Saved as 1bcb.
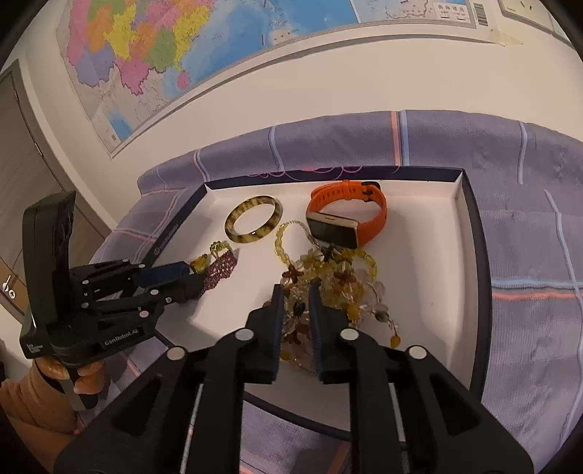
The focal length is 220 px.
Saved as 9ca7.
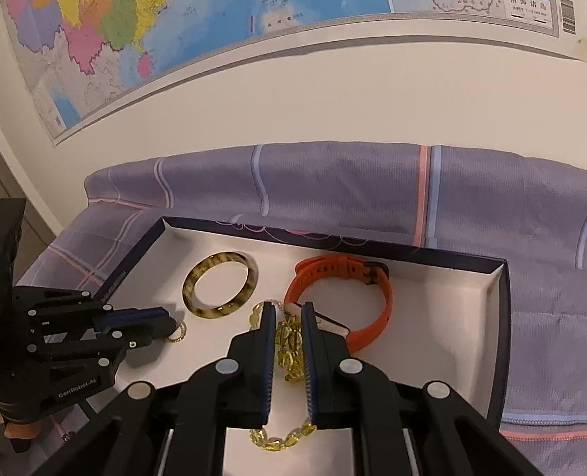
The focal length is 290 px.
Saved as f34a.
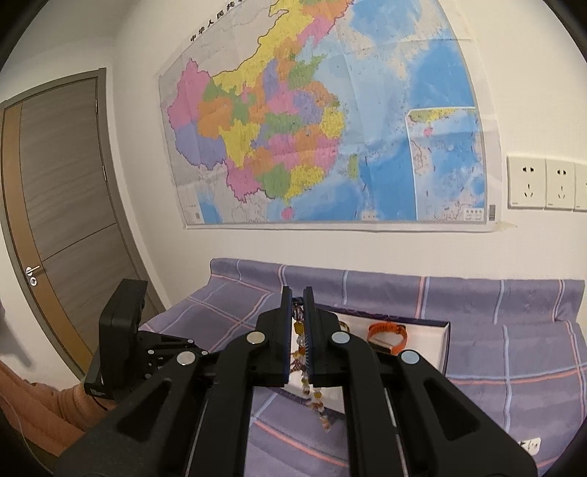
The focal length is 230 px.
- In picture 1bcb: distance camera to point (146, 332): 12 cm
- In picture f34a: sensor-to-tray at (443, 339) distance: 28 cm
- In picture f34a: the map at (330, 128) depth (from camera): 38 cm
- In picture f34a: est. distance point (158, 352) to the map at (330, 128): 43 cm
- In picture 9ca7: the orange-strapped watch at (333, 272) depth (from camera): 19 cm
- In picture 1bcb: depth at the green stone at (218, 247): 22 cm
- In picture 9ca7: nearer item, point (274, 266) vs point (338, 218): point (274, 266)
